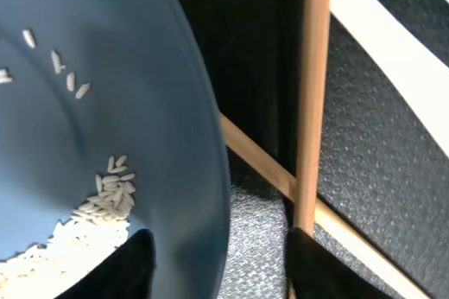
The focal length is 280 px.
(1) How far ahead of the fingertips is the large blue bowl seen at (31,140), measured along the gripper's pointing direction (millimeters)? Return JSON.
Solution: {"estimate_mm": 13}
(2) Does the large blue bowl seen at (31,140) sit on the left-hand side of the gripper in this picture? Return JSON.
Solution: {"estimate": true}
